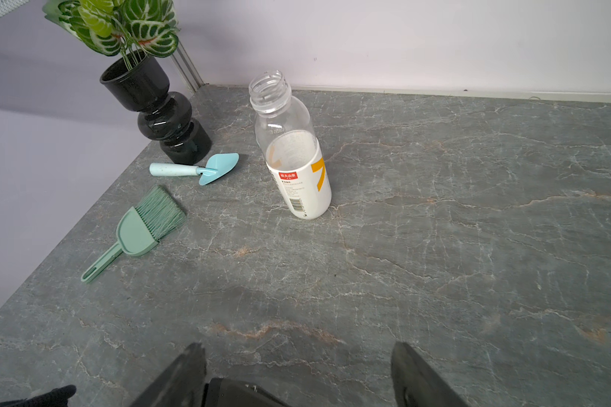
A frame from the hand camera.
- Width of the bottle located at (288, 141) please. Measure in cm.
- Probably around 6 cm.
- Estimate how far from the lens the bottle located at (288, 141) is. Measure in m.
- Roughly 0.26 m from the viewpoint.
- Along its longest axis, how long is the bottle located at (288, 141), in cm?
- 18 cm.
